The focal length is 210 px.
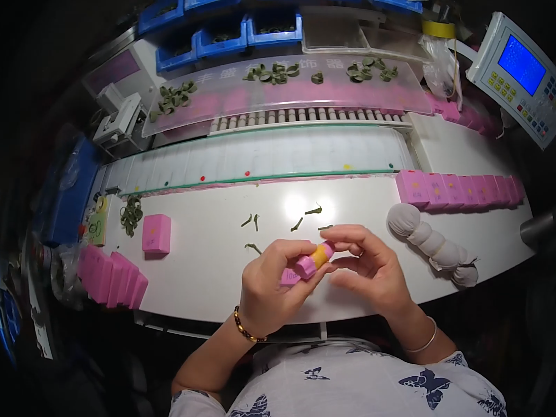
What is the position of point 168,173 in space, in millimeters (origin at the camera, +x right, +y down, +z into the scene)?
(-249, -78, 434)

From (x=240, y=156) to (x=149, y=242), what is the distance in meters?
0.252

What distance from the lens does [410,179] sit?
34.0 cm

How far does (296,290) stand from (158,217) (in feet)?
1.011

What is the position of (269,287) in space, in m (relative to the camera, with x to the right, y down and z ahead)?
(-0.009, 0.074, 0.191)

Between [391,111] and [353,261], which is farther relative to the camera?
[391,111]

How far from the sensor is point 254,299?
0.198m

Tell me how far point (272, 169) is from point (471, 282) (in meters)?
0.447

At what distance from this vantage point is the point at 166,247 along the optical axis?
376 millimetres

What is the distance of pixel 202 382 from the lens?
224 mm

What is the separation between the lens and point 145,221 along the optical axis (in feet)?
1.224

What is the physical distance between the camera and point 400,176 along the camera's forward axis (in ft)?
1.161

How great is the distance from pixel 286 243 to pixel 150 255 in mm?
337

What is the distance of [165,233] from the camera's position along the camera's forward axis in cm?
37.6

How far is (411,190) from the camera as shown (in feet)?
1.093

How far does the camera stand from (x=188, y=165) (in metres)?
0.433

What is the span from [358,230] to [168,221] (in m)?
0.352

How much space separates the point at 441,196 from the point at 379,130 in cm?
19.6

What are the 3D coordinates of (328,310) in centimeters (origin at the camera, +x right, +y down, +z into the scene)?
(8.2, 17.2, 32.2)
